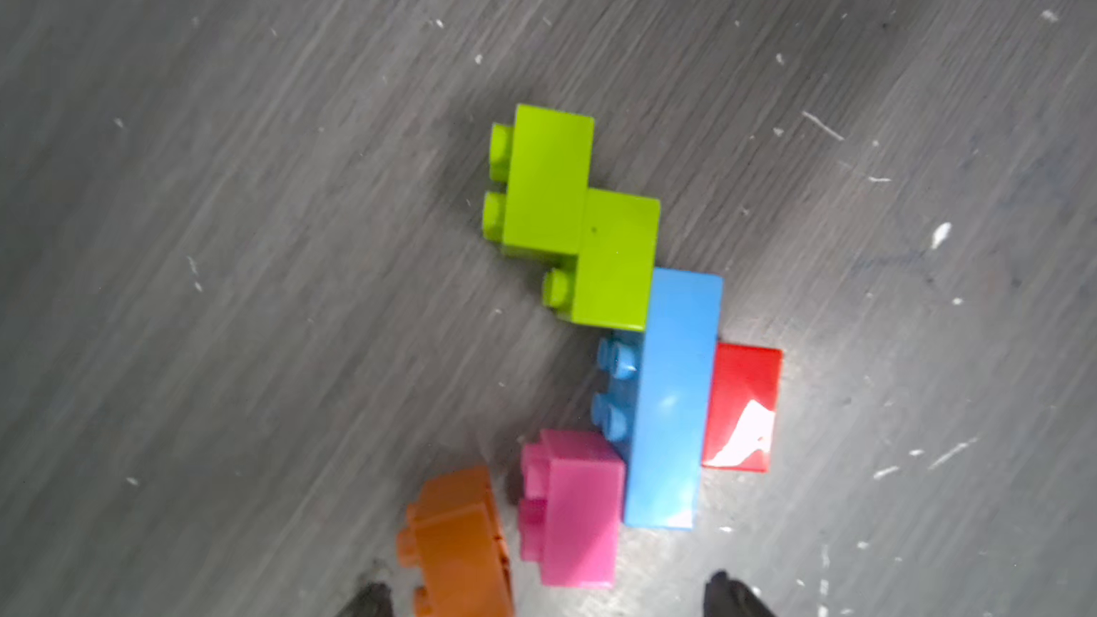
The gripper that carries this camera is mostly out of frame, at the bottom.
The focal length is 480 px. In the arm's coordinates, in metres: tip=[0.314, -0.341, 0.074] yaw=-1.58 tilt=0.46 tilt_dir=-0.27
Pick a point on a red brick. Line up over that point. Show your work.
Red brick: at (744, 407)
Going straight down, the gripper lands at: (527, 553)
Gap right in the picture ~ 0.059 m
Gap up in the picture ~ 0.034 m
Picture right, in the arm's axes = (cos(yaw), sin(yaw)) = (cos(-1.58), sin(-1.58)) = (-0.009, -1.000)
Picture up, in the arm's axes = (-sin(yaw), cos(yaw)) = (1.000, -0.009)
Move = gap right * picture right + gap up * picture up = 0.059 * (-0.009, -1.000) + 0.034 * (1.000, -0.009) = (0.033, -0.059) m
New position = tip + move = (0.314, -0.341) + (0.033, -0.059) = (0.347, -0.400) m
Distance to move = sqrt(0.033**2 + (-0.059)**2) = 0.068 m
Already lined up (within 0.02 m)? 0.068 >= 0.02, so no
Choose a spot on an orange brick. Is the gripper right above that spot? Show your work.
Orange brick: at (458, 555)
Going straight down, the gripper lands at: (527, 553)
Gap right in the picture ~ -0.017 m
Gap up in the picture ~ 0.002 m
Picture right, in the arm's axes = (cos(yaw), sin(yaw)) = (cos(-1.58), sin(-1.58)) = (-0.009, -1.000)
Picture up, in the arm's axes = (-sin(yaw), cos(yaw)) = (1.000, -0.009)
Move = gap right * picture right + gap up * picture up = -0.017 * (-0.009, -1.000) + 0.002 * (1.000, -0.009) = (0.002, 0.017) m
New position = tip + move = (0.314, -0.341) + (0.002, 0.017) = (0.316, -0.324) m
Distance to move = sqrt(0.002**2 + 0.017**2) = 0.017 m
Lined up (within 0.02 m)? 0.017 < 0.02, so yes
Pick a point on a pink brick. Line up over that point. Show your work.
Pink brick: at (576, 507)
Going straight down, the gripper lands at: (527, 553)
Gap right in the picture ~ 0.013 m
Gap up in the picture ~ 0.011 m
Picture right, in the arm's axes = (cos(yaw), sin(yaw)) = (cos(-1.58), sin(-1.58)) = (-0.009, -1.000)
Picture up, in the arm's axes = (-sin(yaw), cos(yaw)) = (1.000, -0.009)
Move = gap right * picture right + gap up * picture up = 0.013 * (-0.009, -1.000) + 0.011 * (1.000, -0.009) = (0.011, -0.013) m
New position = tip + move = (0.314, -0.341) + (0.011, -0.013) = (0.325, -0.354) m
Distance to move = sqrt(0.011**2 + (-0.013)**2) = 0.017 m
Already lined up (within 0.02 m)? 0.017 < 0.02, so yes
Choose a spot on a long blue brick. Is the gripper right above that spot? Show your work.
Long blue brick: at (669, 404)
Going straight down, the gripper lands at: (527, 553)
Gap right in the picture ~ 0.036 m
Gap up in the picture ~ 0.035 m
Picture right, in the arm's axes = (cos(yaw), sin(yaw)) = (cos(-1.58), sin(-1.58)) = (-0.009, -1.000)
Picture up, in the arm's axes = (-sin(yaw), cos(yaw)) = (1.000, -0.009)
Move = gap right * picture right + gap up * picture up = 0.036 * (-0.009, -1.000) + 0.035 * (1.000, -0.009) = (0.035, -0.036) m
New position = tip + move = (0.314, -0.341) + (0.035, -0.036) = (0.349, -0.377) m
Distance to move = sqrt(0.035**2 + (-0.036)**2) = 0.050 m
Lined up (within 0.02 m)? 0.050 >= 0.02, so no
